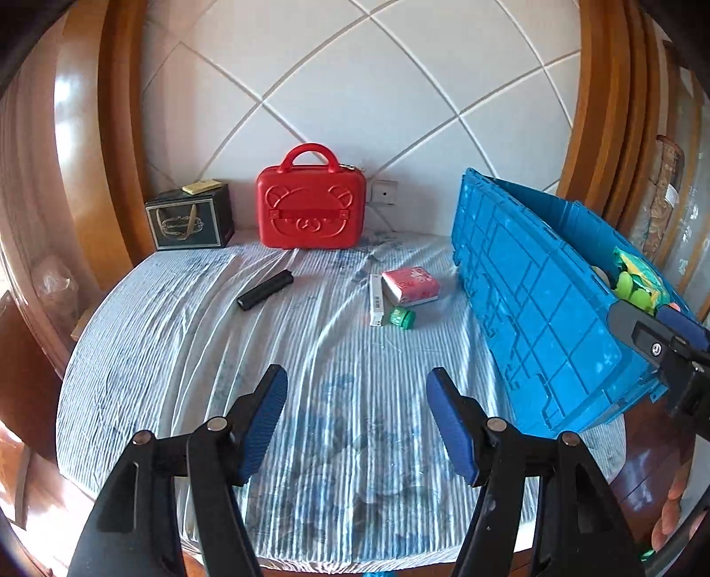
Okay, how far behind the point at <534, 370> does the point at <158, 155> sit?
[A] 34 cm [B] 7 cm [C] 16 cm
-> [A]
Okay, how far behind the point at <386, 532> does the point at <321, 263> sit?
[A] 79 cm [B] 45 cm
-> [B]
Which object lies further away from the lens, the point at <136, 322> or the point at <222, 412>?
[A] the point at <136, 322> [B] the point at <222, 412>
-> [A]
